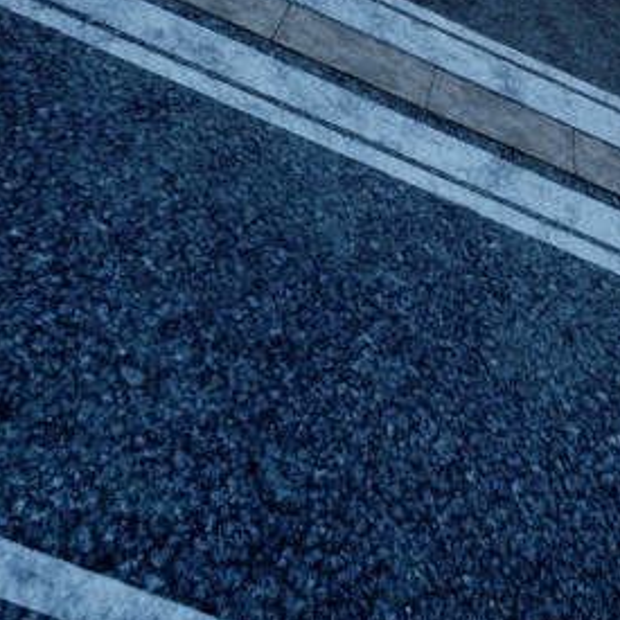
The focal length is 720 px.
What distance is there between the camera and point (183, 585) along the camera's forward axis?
9.98 feet

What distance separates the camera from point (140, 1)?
4.88 meters

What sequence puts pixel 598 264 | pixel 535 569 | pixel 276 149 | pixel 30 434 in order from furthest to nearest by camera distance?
pixel 598 264 > pixel 276 149 > pixel 535 569 > pixel 30 434

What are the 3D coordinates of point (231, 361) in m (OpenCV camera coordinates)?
(-0.38, 0.23, 3.61)

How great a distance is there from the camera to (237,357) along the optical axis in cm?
363

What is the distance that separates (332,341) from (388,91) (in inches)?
88.9

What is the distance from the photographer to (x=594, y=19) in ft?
22.9

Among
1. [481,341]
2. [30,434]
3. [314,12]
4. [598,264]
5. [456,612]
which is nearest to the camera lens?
[30,434]

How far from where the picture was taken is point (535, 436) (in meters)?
3.97

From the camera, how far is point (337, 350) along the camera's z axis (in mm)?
3845

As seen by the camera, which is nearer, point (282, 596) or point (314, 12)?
point (282, 596)

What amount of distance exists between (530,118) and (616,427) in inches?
102

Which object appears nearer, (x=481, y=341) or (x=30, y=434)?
(x=30, y=434)

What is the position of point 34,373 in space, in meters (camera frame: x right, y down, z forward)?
(-1.20, 0.26, 3.27)

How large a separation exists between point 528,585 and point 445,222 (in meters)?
2.13

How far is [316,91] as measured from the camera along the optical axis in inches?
194

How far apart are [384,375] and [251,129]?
179 cm

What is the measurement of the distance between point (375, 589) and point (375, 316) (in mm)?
1376

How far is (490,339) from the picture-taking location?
4.23 meters

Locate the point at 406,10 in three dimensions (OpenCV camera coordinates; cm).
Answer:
(84, -260, 590)

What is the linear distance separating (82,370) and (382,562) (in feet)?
5.15

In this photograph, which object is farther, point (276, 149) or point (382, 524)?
point (276, 149)

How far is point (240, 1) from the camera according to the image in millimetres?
5171
